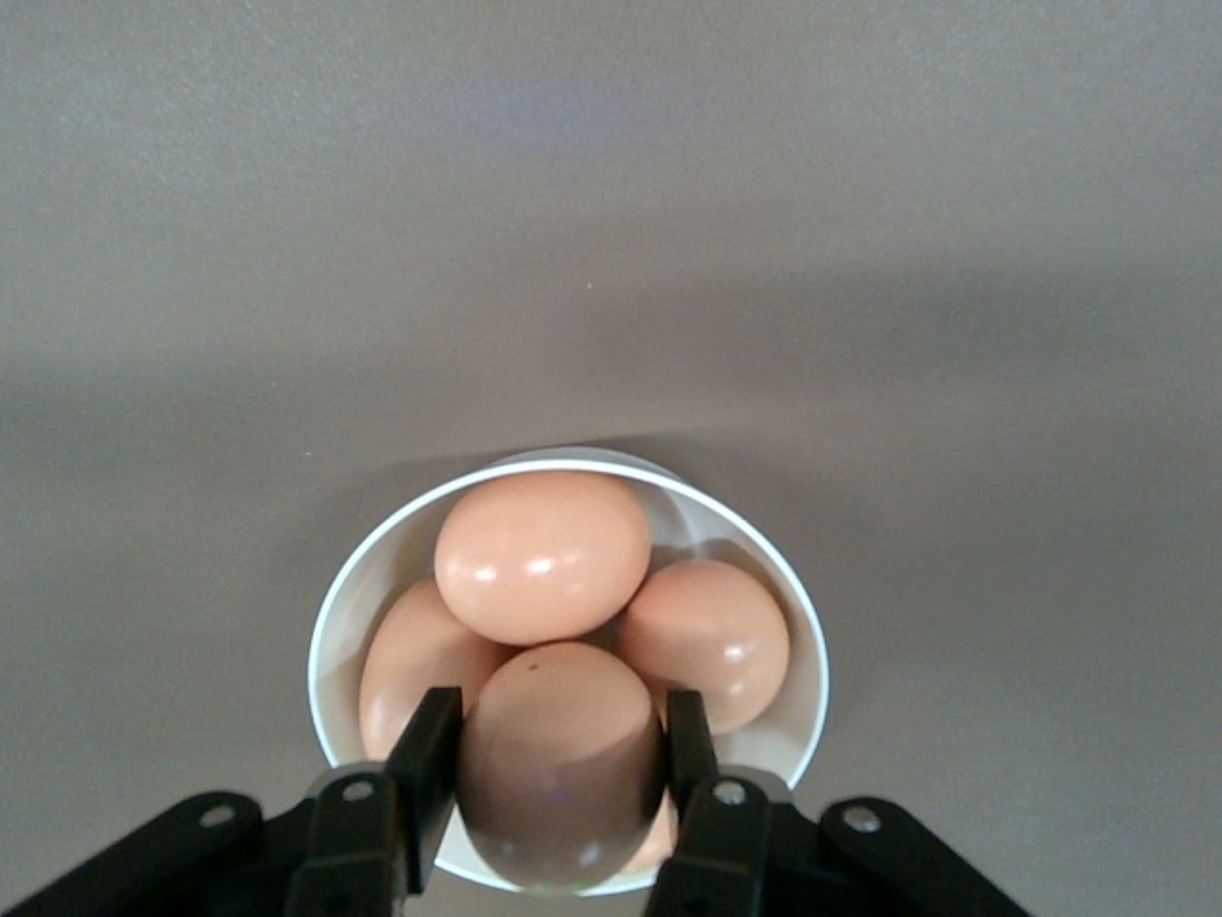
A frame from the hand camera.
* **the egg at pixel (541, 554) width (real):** 0.05 m
